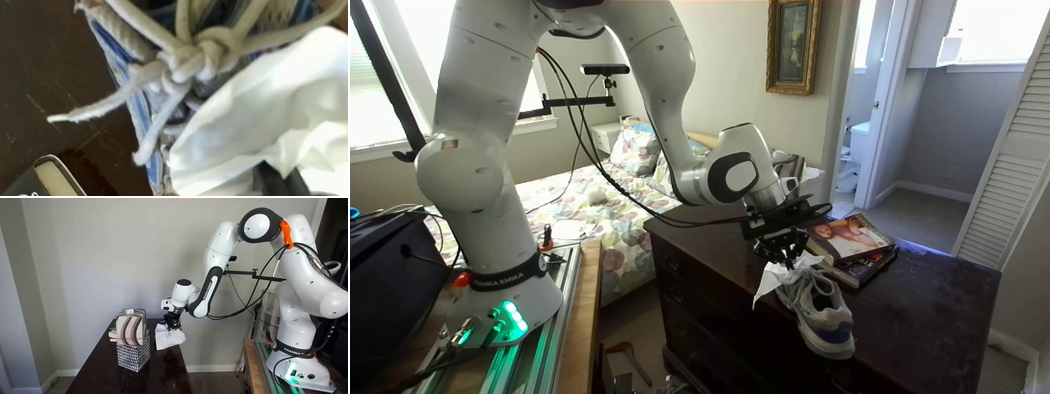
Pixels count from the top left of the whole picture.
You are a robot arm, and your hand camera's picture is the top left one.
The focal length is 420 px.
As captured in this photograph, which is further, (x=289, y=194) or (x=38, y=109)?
(x=38, y=109)

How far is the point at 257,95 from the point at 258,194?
0.04 m

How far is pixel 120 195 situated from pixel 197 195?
0.414ft

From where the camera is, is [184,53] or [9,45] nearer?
[184,53]

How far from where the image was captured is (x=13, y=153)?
315 mm

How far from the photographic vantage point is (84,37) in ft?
0.91

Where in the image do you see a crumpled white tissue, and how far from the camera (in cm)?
[323, 107], 15.1 cm

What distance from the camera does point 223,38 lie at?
15.4 centimetres

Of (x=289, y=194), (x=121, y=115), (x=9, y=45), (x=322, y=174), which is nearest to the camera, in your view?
(x=289, y=194)

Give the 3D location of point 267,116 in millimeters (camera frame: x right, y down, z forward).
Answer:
(35, 7, 154)

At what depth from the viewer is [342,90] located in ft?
0.49

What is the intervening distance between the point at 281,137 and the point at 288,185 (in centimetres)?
2.0

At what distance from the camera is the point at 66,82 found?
28.7 centimetres

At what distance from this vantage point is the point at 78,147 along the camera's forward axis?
290 millimetres

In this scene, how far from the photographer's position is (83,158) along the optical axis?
0.29m

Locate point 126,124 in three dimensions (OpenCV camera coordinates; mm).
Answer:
(-30, 17, 271)

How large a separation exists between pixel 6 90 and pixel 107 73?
87mm

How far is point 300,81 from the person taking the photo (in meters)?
0.15
